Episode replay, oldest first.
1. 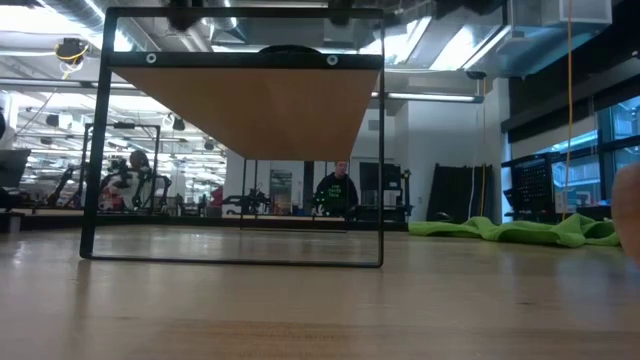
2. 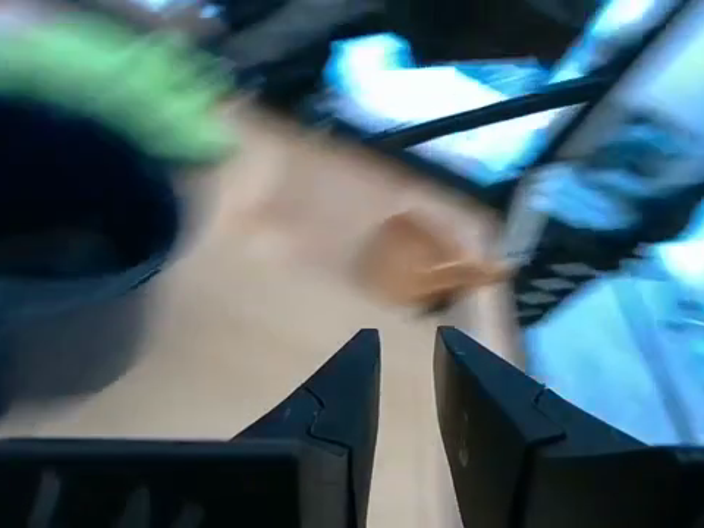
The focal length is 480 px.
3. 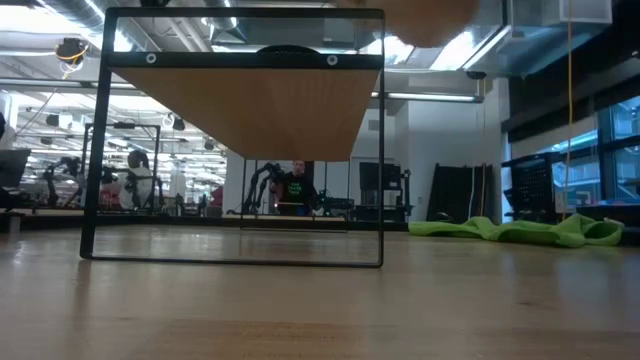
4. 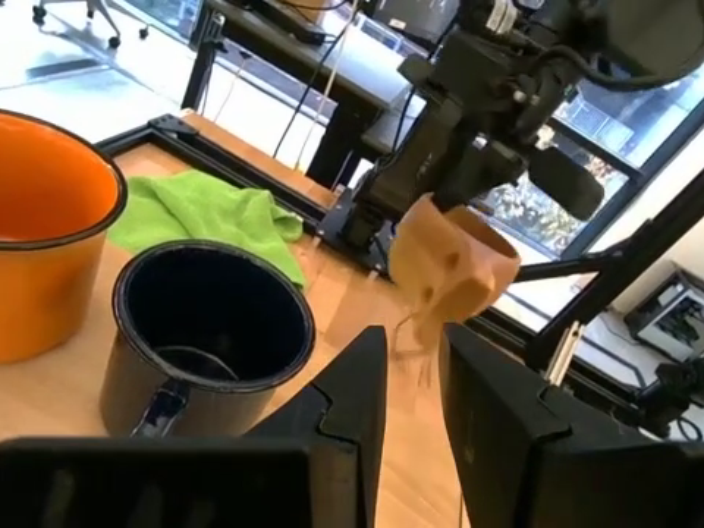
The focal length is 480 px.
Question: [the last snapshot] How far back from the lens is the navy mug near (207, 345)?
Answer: Looks like 0.319 m.

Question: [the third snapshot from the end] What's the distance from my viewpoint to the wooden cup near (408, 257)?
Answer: 0.501 m.

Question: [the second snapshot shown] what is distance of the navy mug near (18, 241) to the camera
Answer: I'd estimate 0.222 m.

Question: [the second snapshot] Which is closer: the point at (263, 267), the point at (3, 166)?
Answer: The point at (3, 166) is nearer.

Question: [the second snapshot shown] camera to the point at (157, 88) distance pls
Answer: 0.548 m.

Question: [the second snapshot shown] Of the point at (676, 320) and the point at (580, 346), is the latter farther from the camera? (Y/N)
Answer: N.

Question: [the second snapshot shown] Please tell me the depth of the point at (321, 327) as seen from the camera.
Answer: Its depth is about 0.455 m.

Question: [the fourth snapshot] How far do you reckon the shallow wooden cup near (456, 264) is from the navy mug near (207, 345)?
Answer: My estimate is 0.197 m.

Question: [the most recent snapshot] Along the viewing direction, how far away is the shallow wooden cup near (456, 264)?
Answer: Approximately 0.378 m.

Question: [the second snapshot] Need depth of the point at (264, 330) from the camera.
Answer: Its depth is about 0.428 m.

